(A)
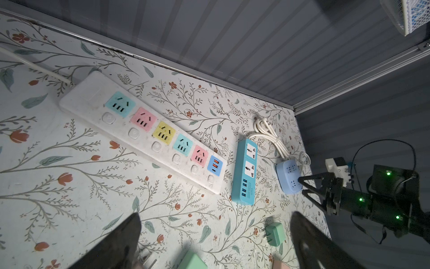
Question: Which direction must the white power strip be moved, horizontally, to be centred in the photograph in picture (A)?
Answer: Right.

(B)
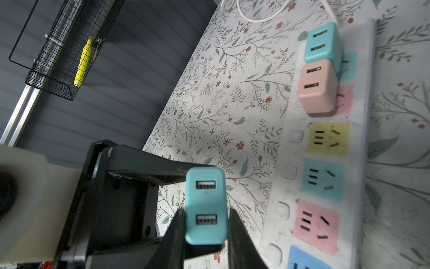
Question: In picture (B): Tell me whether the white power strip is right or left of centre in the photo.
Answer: Right.

